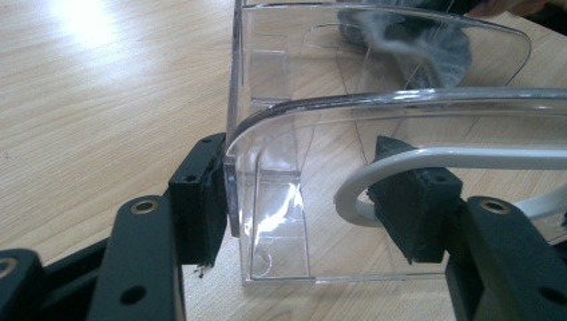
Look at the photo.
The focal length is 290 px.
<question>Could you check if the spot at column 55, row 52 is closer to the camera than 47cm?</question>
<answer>Yes.</answer>
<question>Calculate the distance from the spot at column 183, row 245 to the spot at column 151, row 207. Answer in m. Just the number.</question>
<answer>0.015</answer>
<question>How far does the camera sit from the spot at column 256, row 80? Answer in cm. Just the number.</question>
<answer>28.0</answer>
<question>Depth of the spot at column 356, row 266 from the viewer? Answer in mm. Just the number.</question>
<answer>181</answer>
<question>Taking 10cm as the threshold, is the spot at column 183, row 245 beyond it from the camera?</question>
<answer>No.</answer>
